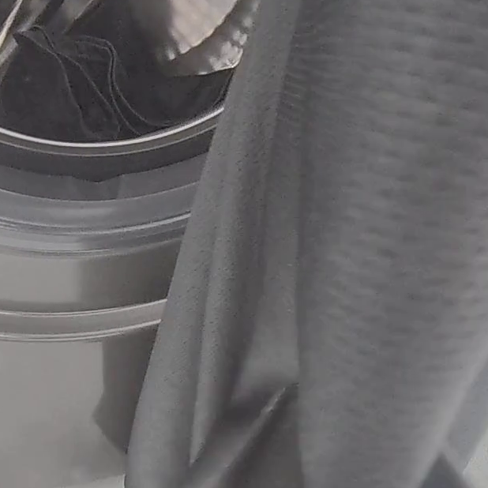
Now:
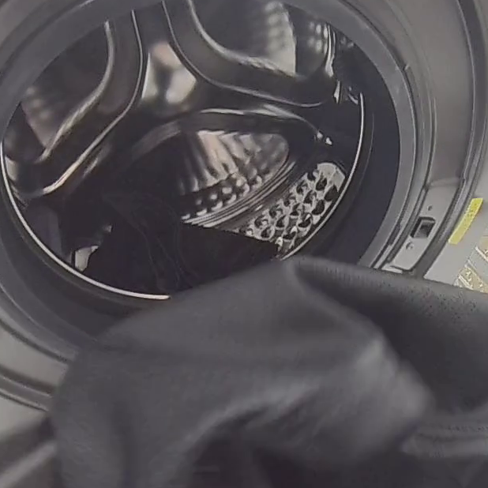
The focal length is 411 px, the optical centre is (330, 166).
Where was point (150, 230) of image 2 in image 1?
[73, 59]
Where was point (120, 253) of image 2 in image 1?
[38, 103]
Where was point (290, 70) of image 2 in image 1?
out of view
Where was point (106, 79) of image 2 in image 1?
out of view
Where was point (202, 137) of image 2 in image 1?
out of view
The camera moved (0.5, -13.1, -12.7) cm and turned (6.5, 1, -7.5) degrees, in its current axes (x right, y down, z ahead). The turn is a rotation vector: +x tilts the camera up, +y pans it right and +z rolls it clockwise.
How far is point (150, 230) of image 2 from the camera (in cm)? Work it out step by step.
Match in image 1: (73, 59)
Lens distortion: too large to triangulate
Estimated depth ≈ 39.6 cm
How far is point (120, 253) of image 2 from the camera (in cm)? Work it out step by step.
Match in image 1: (38, 103)
Lens distortion: too large to triangulate
Estimated depth ≈ 38.2 cm
